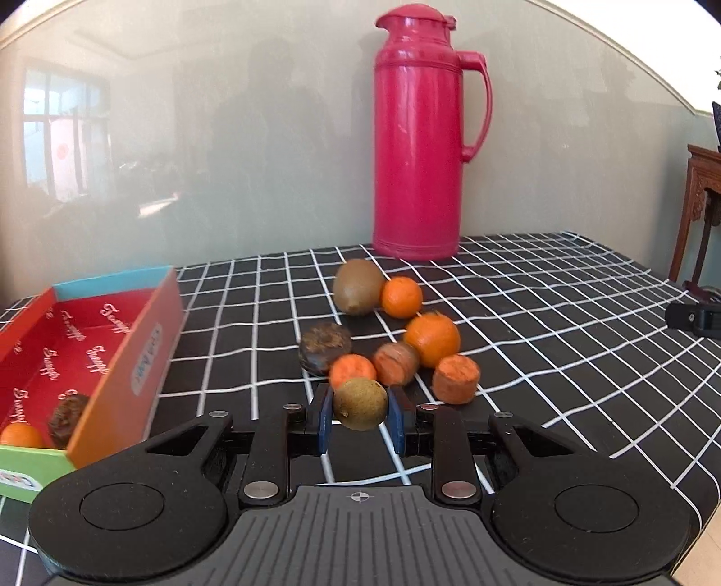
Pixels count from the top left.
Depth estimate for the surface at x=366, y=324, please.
306 millimetres or so.
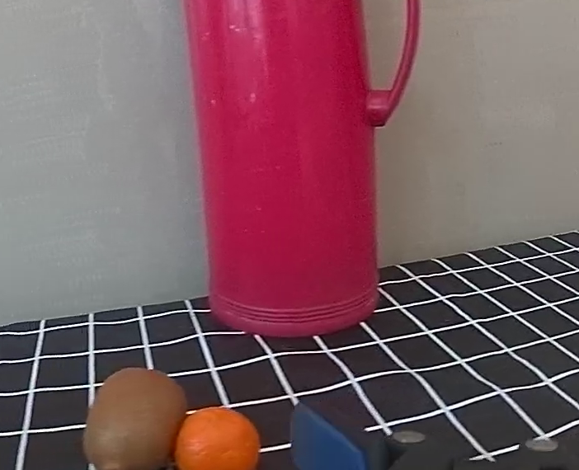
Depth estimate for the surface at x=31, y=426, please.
315 millimetres or so.
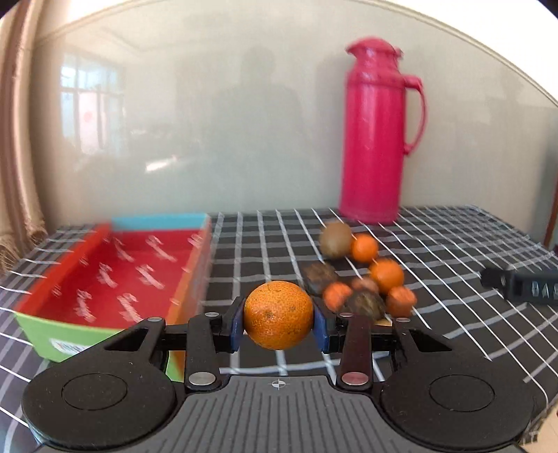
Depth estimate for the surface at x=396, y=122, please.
423 millimetres or so.
